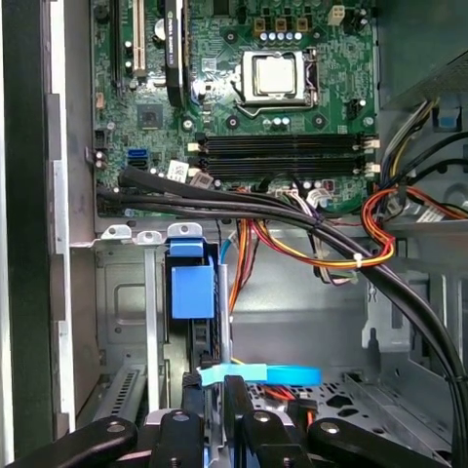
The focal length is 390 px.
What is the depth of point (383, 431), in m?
0.25
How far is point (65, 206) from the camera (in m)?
0.18
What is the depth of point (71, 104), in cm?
27.2
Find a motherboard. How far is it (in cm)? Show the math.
Pixel: (223, 95)
Edges: (95, 106), (374, 106)
Span in the image = 374 - 95 = 279 px
Real span ≈ 24.3 cm
Distance = focal length * real span / span in the image = 390 * 24.3 / 279 = 34.0 cm
